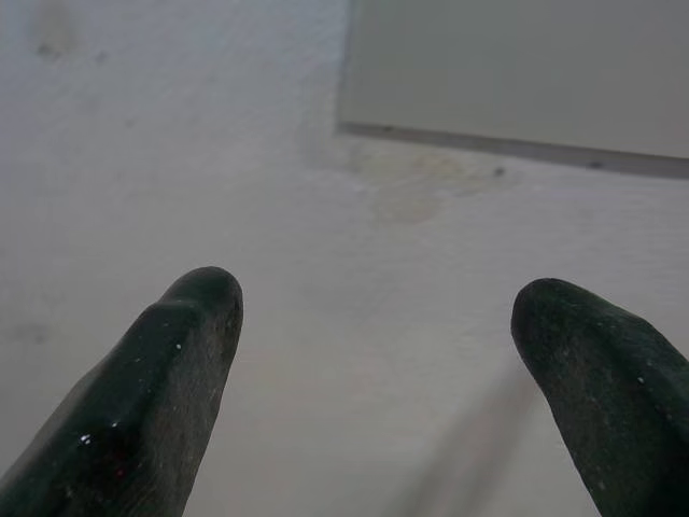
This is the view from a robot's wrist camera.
Q1. What's the difference between how far the point at (x=492, y=277) is and how far the point at (x=304, y=47) is from the camera? Tell me briefly.
A1. By about 6 centimetres.

Q2. Need the closer of the point at (x=312, y=268) and the point at (x=271, y=144) to the camera. Tell me briefly.
A2. the point at (x=271, y=144)

Q3. At what distance from the camera does the point at (x=135, y=252) appear? Tell me briefly.
A3. Roughly 26 centimetres from the viewpoint.

Q4. depth check: the point at (x=292, y=220) beyond the point at (x=283, y=377)? Answer yes or no.
A4. no

Q5. distance the point at (x=312, y=268) and the point at (x=304, y=47)
Tell me briefly.
A5. About 12 centimetres apart.

Q6. How much is the distance from the point at (x=292, y=220) to the point at (x=135, y=252)? Tell me briefly.
A6. The distance is about 10 centimetres.

